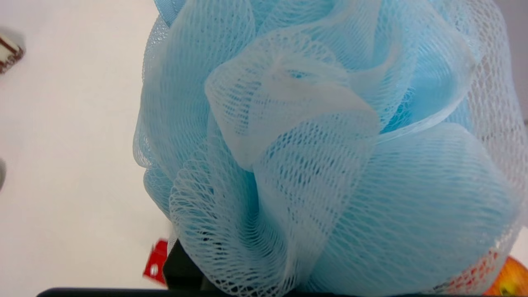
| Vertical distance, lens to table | 0.32 metres |
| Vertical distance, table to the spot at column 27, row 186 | 0.00 metres |
